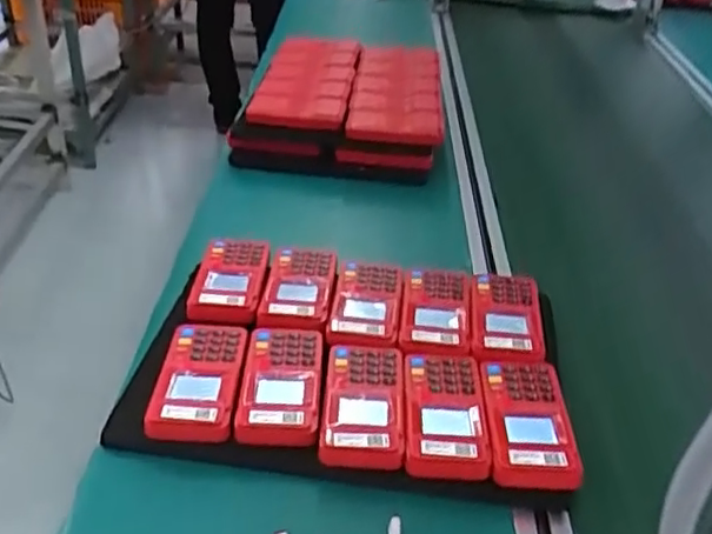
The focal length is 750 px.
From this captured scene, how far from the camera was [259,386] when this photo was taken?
1.868 feet

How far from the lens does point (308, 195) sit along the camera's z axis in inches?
34.01

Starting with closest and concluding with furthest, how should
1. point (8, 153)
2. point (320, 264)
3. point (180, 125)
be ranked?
point (320, 264) → point (8, 153) → point (180, 125)

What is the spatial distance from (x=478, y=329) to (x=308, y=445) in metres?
0.177

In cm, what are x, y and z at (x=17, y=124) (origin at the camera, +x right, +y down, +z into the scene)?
(-97.5, -41.1, 214.5)

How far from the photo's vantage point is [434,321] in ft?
2.061

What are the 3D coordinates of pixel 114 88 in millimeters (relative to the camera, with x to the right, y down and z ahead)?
(-776, -573, 2399)

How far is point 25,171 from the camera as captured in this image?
7.433ft

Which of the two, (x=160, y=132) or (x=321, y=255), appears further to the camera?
(x=160, y=132)

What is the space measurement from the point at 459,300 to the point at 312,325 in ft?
0.431

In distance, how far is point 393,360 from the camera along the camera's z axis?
596mm

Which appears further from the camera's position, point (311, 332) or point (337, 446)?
point (311, 332)

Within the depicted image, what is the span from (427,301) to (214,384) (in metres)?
0.200

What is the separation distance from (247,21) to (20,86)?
67.9cm

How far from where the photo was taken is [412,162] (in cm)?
84.9

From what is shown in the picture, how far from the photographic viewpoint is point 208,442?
1.774 feet

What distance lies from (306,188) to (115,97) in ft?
5.851

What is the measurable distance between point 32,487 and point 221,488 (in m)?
1.361

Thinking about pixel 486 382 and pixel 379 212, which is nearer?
pixel 486 382

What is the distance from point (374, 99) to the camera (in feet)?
2.977

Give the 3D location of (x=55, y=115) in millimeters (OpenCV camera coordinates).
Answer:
(-836, -421, 2076)

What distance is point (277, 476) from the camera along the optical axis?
0.541 m

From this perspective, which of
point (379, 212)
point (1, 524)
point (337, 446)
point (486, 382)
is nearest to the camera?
point (337, 446)
